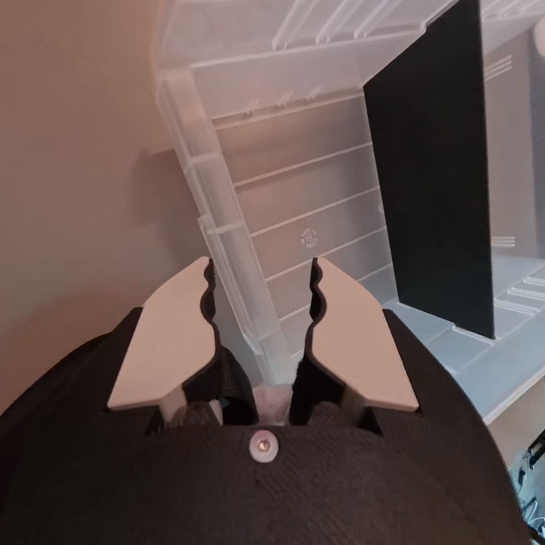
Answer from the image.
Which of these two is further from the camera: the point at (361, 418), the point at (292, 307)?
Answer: The point at (292, 307).
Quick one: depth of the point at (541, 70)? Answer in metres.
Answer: 0.273 metres.
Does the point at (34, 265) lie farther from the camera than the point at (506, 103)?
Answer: No.
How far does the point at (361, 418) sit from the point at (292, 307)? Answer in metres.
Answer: 0.134 metres.
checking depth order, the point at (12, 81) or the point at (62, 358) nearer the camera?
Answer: The point at (12, 81).
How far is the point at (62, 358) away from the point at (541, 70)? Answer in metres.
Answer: 0.501 metres.
